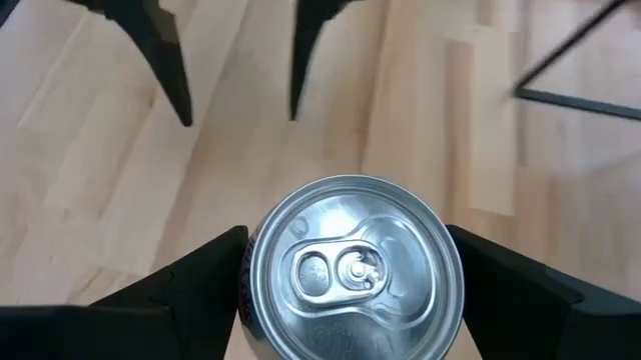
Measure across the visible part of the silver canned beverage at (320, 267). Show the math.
True size ≈ 5.7 cm
Edge pixels: (242, 267), (461, 267)
Size in pixels = 461 − 242 = 219 px
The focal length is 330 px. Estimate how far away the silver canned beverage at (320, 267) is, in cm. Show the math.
Distance = focal length × true size ÷ size in pixels = 330 × 5.7 ÷ 219 = 8.6 cm
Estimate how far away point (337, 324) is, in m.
0.079
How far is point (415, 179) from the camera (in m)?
0.273
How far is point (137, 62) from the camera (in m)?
0.282
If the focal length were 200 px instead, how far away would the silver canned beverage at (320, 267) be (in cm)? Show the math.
Distance = focal length × true size ÷ size in pixels = 200 × 5.7 ÷ 219 = 5.2 cm
